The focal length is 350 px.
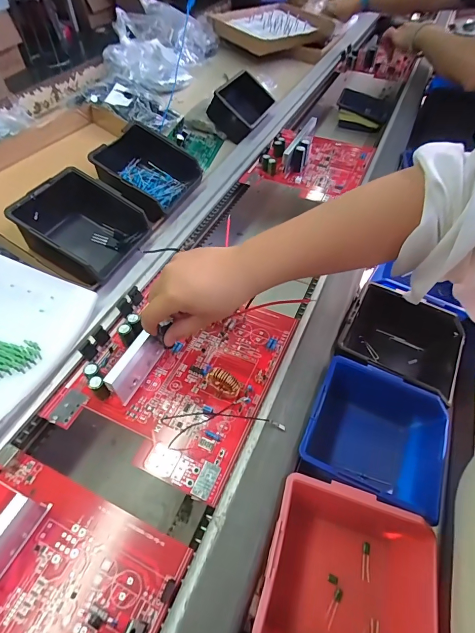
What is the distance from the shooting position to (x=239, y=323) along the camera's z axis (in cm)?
42.8

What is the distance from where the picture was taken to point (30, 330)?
1.231ft

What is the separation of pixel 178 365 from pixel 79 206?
0.287m

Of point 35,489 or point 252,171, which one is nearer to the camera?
point 35,489

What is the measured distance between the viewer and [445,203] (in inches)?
11.03

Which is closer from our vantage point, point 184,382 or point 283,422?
point 283,422

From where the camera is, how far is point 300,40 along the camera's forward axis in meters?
0.966

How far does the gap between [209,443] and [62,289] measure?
9.31 inches

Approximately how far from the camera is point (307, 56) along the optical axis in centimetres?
102.0

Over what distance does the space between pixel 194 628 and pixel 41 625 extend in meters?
0.111

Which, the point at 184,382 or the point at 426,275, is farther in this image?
the point at 184,382

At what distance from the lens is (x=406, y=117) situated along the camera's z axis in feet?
2.723

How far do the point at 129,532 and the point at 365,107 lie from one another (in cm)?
114.0

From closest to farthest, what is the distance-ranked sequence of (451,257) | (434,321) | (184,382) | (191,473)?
(451,257) → (191,473) → (184,382) → (434,321)

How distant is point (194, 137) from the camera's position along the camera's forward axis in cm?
71.1

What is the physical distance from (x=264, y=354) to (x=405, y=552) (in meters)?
0.224

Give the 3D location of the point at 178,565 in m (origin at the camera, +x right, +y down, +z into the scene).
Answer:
(-0.046, 0.195, 0.278)

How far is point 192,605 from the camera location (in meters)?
0.254

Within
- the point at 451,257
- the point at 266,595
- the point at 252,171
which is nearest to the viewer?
the point at 266,595

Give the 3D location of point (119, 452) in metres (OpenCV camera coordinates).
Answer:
(-0.145, 0.168, 0.435)

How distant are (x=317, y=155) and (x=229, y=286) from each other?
0.515 m

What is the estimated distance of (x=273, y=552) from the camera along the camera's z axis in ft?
0.882

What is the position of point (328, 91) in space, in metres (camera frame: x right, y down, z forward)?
(0.269, -0.662, 1.039)
